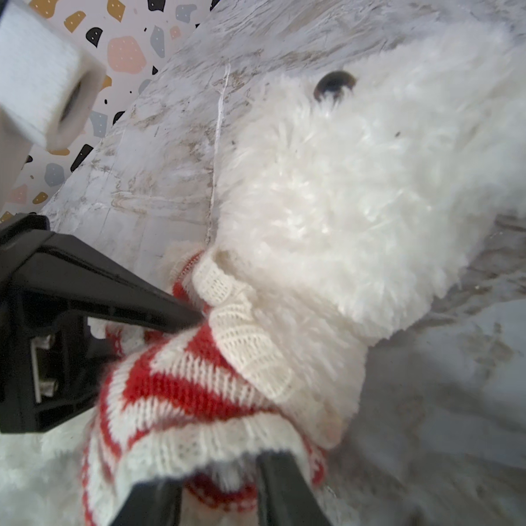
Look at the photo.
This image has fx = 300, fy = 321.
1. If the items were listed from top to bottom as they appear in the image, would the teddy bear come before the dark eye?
no
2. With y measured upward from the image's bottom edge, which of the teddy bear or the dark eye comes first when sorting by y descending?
the dark eye
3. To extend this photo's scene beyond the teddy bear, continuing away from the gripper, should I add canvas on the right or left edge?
right
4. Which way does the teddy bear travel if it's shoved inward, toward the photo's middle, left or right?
left
